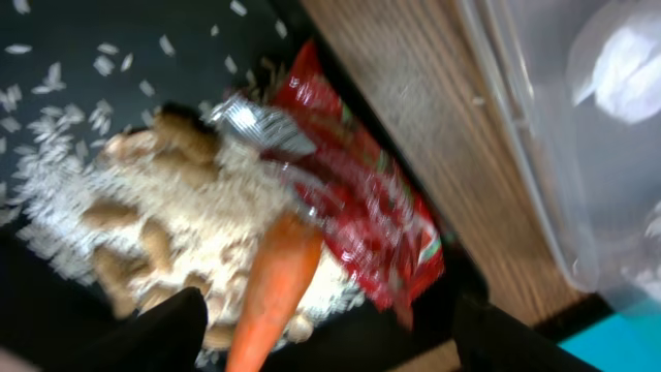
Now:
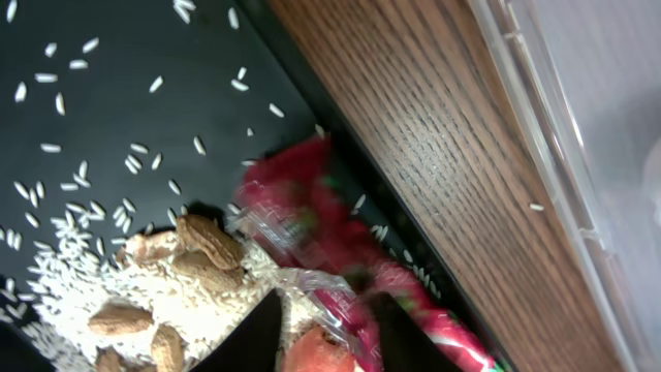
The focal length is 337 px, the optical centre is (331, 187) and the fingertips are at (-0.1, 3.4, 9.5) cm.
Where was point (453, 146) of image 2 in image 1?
[405, 43]
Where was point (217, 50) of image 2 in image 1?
out of view
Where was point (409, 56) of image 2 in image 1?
out of view
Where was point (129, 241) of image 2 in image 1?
[109, 142]
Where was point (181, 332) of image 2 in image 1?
[166, 224]
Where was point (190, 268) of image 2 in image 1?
[169, 164]
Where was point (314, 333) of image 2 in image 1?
[285, 218]
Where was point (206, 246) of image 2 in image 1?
[181, 144]
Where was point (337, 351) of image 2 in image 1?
[305, 231]
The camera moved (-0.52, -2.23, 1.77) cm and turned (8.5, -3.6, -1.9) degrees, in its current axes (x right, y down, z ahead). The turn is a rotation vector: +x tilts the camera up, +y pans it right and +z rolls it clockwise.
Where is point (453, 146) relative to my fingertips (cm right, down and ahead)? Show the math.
Match in image 1: (405, 43)
Lens distortion: small
With the camera's turn undone = (405, 43) rotated by (-8.5, 3.6, 1.9) degrees = (427, 100)
Disparity in y = 100 - 146 = -46 px
Pixels from centre = 100 - 187 = -87 px
Depth = (focal length · move down - pixels from centre · move ahead) / disparity = (337 · (-2.23) - (-87) · 1.77) / (-46) = (-751.51 - (-153.99)) / (-46) = -597.52 / (-46) = 13.0 cm
Right of the camera = (x - centre x) · depth / focal length = (453 - 331) · 13.0 / 337 = 4.7 cm
Down from the camera = (y - centre y) · depth / focal length = (146 - 187) · 13.0 / 337 = -1.6 cm
From the fingertips = (right, down, depth) - fingertips = (4.7, -1.6, 13.0) - (-0.1, 3.4, 9.5) = (4.8, -5.0, 3.5) cm
Between the fingers? no
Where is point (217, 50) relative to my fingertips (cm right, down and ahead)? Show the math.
Match in image 1: out of view, so can't triangulate
Estimated depth ≈ 11.7 cm
Right of the camera = (x - centre x) · depth / focal length = (217 - 331) · 11.7 / 337 = -4.0 cm
Down from the camera = (y - centre y) · depth / focal length = (50 - 187) · 11.7 / 337 = -4.8 cm
From the fingertips = (right, down, depth) - fingertips = (-4.0, -4.8, 11.7) - (-0.1, 3.4, 9.5) = (-3.9, -8.2, 2.2) cm
Between the fingers? no
